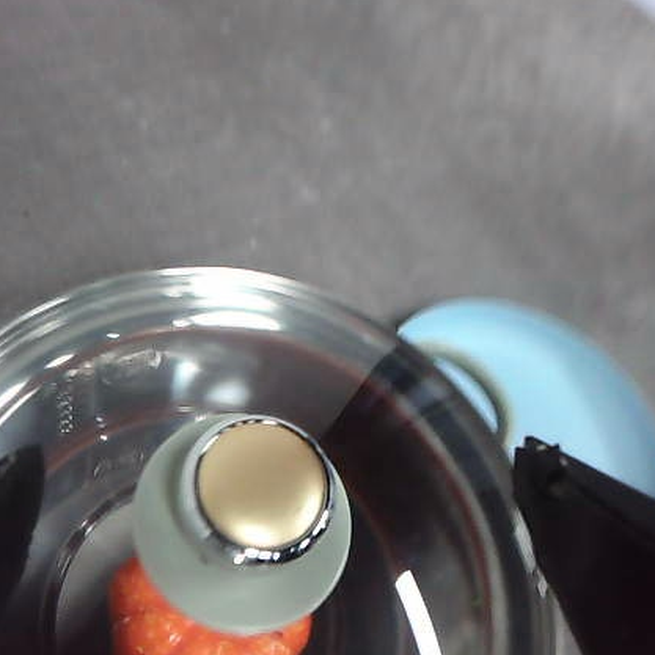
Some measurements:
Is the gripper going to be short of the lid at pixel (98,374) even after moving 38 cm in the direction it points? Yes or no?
no
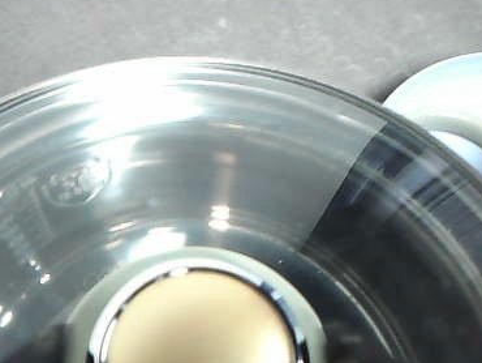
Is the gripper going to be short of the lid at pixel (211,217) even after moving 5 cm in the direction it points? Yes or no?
yes
